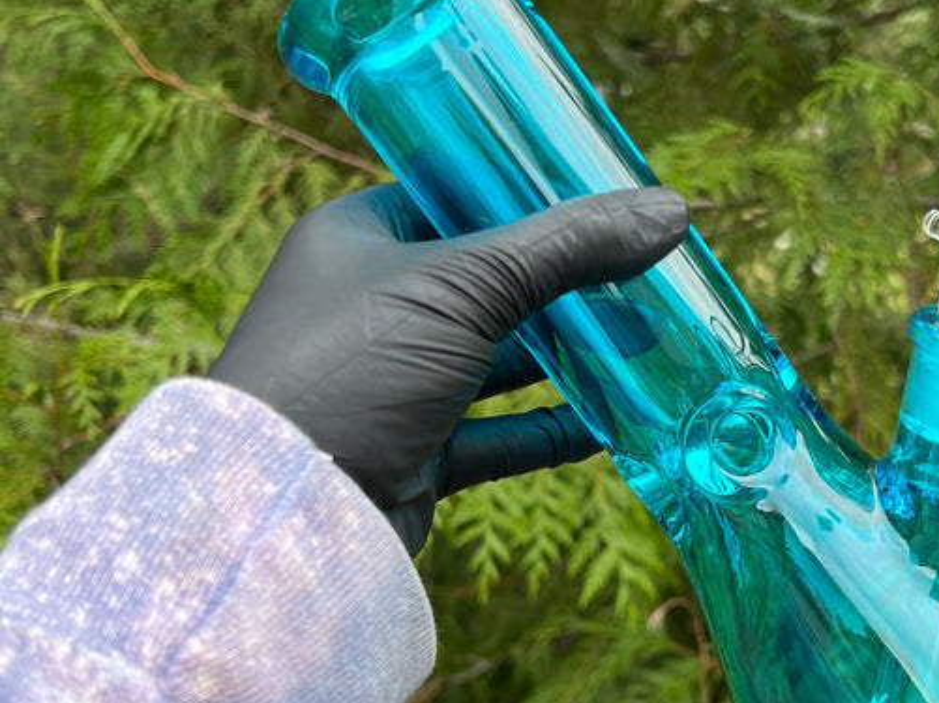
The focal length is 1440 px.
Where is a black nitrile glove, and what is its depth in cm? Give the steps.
Pixel: (428, 334)
Edge pixels: (267, 402), (686, 225)
Span in the image = sqrt((686 - 267)**2 + (402 - 225)**2) = 455 px
Actual span ~ 10.7 cm
Depth = focal length * actual span / span in the image = 1440 * 10.7 / 455 = 33.9 cm
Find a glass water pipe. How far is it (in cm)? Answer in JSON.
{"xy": [769, 503], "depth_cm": 35.3}
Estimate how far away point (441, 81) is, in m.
0.34
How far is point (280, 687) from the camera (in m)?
0.29
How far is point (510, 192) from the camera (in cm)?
35.6
